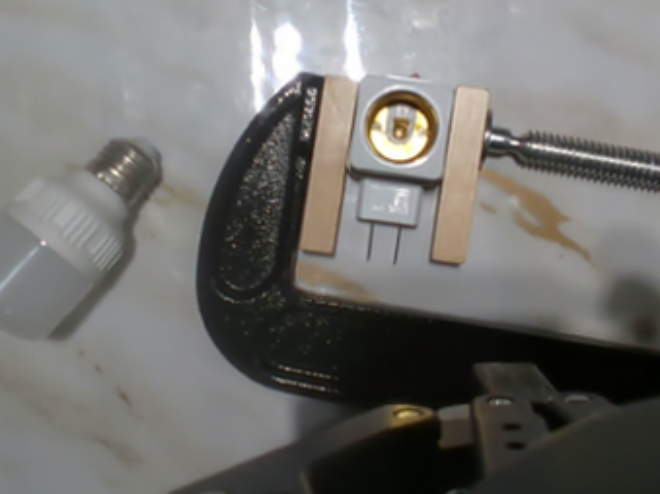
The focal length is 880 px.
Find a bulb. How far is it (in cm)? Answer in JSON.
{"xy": [51, 246], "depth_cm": 34.7}
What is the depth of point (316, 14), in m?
0.40
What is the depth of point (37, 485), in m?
0.39
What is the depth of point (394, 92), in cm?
36.0
